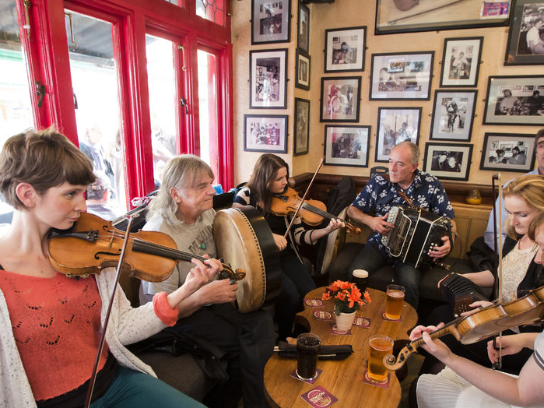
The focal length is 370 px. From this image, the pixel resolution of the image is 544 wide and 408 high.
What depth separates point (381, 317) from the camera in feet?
7.03

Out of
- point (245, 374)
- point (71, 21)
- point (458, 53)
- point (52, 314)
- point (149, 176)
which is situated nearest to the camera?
point (52, 314)

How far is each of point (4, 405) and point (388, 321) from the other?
1.81 m

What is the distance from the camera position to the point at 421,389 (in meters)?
1.52

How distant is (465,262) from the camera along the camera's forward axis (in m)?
3.36

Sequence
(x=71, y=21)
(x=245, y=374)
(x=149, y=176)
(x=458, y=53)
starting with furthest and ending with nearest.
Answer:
(x=458, y=53) → (x=149, y=176) → (x=71, y=21) → (x=245, y=374)

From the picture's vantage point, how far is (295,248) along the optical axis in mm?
2968

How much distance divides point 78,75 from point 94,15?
1.48ft

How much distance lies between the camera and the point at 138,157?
2.88 m

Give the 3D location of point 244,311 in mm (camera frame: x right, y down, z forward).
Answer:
(-158, 630, 2108)

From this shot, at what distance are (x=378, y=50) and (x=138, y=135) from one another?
8.78ft

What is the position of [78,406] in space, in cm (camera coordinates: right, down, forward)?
(-70, 74, 130)

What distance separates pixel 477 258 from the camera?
3041mm

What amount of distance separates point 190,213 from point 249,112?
214 cm

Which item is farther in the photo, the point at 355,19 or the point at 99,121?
the point at 355,19

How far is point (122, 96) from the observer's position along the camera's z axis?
9.03 ft

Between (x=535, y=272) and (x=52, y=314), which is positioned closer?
(x=52, y=314)

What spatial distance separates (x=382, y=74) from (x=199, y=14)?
6.41 ft

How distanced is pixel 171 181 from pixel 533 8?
11.9ft

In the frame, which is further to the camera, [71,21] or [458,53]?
[458,53]

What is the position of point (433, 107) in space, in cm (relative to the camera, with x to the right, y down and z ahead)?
(168, -100, 389)

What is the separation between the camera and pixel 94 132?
2582mm

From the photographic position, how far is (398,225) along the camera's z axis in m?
2.98
